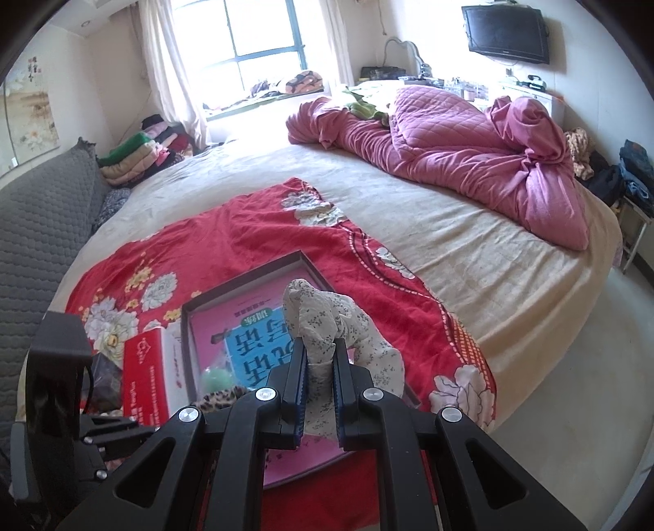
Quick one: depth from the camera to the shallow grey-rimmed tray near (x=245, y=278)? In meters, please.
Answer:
0.401m
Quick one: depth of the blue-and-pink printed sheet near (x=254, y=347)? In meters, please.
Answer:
0.327m
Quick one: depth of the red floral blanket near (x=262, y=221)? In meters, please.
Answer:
0.558m
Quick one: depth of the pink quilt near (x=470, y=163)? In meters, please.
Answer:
0.485m
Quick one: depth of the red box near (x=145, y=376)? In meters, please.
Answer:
0.220m
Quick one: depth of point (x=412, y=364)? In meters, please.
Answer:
0.268m
